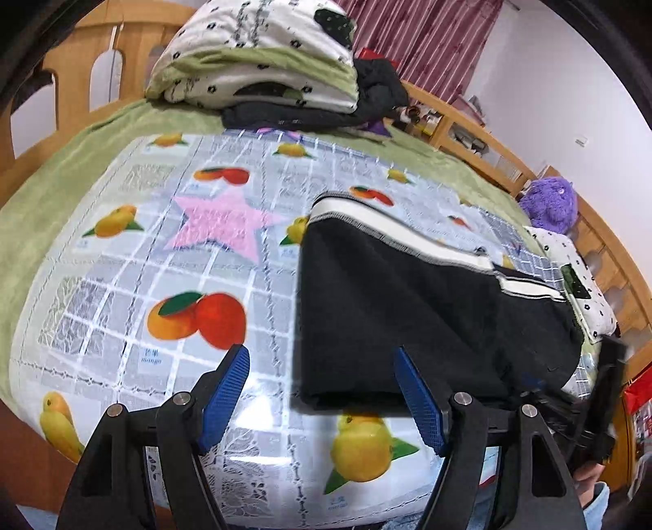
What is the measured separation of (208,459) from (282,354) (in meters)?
0.10

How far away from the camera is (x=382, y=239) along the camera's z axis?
0.891 ft

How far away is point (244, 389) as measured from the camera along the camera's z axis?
0.16 meters

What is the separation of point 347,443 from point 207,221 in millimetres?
260

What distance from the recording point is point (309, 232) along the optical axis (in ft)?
0.86

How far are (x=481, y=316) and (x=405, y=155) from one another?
0.67m

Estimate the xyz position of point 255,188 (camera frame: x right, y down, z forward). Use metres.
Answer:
(-0.093, -0.133, 0.328)

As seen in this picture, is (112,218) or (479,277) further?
(479,277)

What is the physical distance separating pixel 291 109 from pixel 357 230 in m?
0.48

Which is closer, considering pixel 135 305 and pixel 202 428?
pixel 202 428

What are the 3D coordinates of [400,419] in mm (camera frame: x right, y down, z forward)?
(67, 115, 184)

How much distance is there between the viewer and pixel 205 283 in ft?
0.68

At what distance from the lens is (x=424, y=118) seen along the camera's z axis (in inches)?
60.01

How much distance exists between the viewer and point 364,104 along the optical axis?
0.60m

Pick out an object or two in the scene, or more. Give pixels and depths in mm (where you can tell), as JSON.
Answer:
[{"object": "fruit-print sheet", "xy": [163, 261], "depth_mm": 206}, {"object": "black pants", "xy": [408, 318], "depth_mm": 218}, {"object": "purple plush toy", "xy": [550, 204]}, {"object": "folded quilt", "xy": [257, 61]}]

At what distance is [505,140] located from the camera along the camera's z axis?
4.797 feet

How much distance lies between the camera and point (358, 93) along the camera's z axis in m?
0.58

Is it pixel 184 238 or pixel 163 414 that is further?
pixel 184 238
